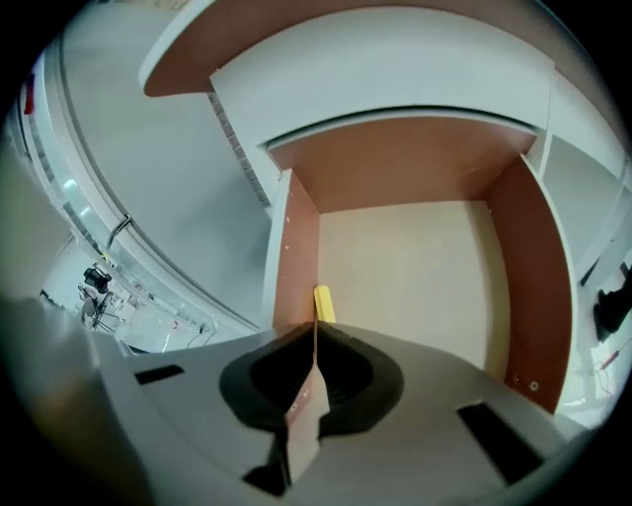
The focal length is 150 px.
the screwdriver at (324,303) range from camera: 18 cm.
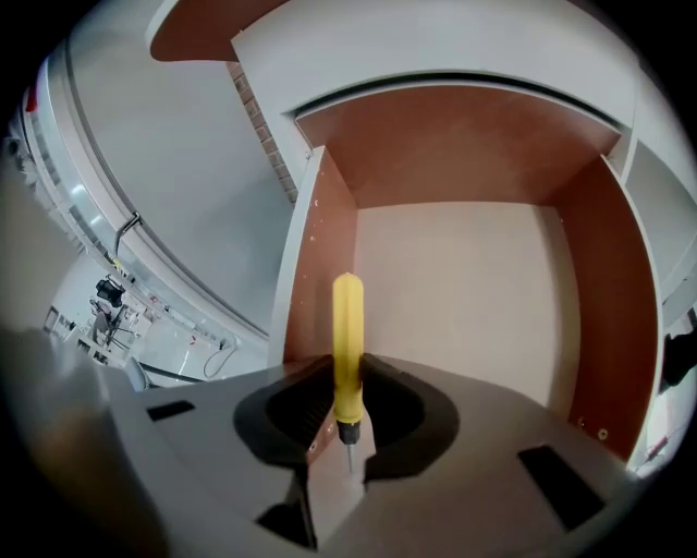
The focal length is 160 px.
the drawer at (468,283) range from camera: 14 cm.
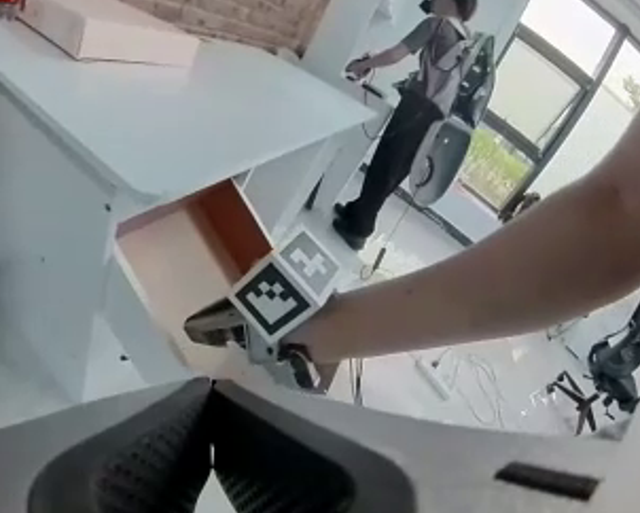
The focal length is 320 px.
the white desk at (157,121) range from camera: 30 cm.
